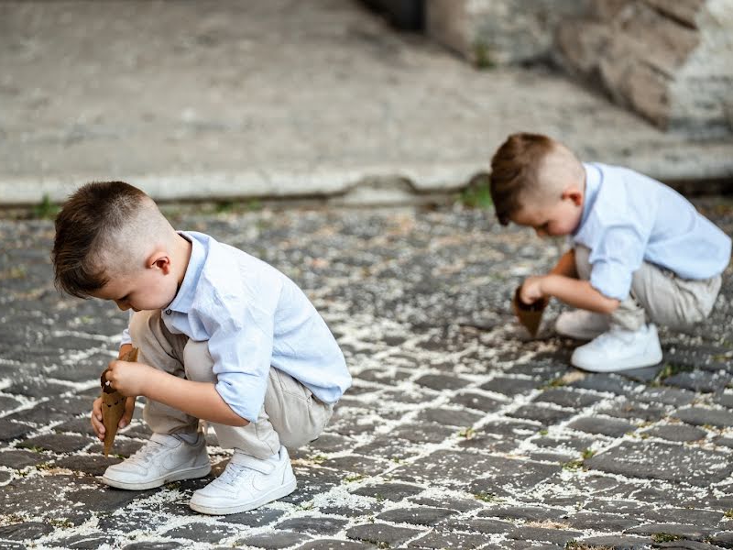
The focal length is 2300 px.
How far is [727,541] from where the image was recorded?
5.04m

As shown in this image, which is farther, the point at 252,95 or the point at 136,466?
the point at 252,95

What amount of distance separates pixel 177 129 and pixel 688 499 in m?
6.91

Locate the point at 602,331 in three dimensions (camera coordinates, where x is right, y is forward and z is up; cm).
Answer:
(81, 795, -19)

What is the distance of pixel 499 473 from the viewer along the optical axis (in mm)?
6061

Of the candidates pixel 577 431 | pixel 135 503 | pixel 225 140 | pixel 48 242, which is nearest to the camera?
pixel 135 503

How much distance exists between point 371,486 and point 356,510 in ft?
1.02

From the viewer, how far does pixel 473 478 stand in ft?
19.7

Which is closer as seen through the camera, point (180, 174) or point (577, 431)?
point (577, 431)

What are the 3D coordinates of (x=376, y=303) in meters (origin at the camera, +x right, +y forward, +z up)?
(0.04, 8.79, -0.11)

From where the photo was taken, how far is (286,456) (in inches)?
227

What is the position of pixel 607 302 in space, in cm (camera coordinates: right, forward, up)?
(75, 717, -8)

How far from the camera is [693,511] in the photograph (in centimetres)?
553

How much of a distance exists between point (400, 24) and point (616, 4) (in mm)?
2750

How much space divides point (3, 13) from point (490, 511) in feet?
36.6

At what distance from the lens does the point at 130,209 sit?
5021 millimetres

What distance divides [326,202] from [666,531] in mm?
6203

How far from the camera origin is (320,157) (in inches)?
457

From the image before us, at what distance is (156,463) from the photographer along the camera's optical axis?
226 inches

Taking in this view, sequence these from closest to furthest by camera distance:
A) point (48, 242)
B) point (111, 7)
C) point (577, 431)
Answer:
point (577, 431)
point (48, 242)
point (111, 7)

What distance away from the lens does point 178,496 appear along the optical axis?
570 centimetres

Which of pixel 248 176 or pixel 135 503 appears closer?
pixel 135 503

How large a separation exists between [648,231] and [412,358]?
102 cm
